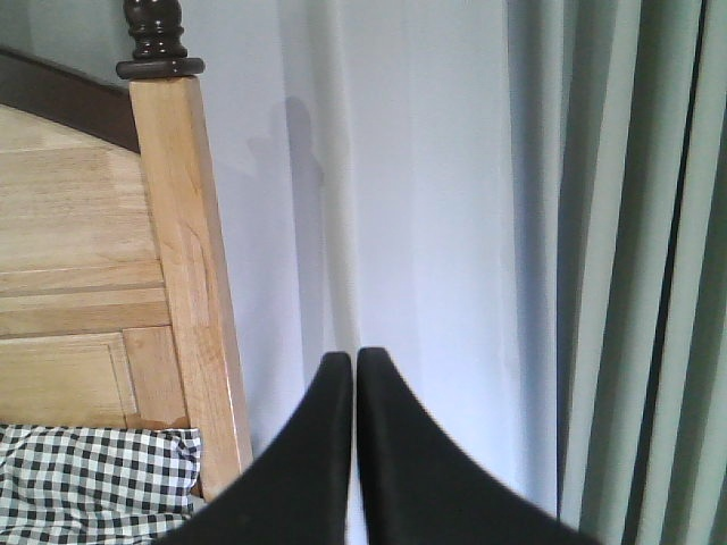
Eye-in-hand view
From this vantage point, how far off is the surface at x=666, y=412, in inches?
Approximately 37.6 inches.

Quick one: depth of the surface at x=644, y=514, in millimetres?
Approximately 1024 millimetres.

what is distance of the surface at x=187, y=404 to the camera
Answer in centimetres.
Approximately 73.8 centimetres.

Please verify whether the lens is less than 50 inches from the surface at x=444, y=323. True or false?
True.

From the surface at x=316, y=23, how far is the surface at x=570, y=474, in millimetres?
Approximately 854 millimetres.

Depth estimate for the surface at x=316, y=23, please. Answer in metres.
Approximately 0.732 metres.

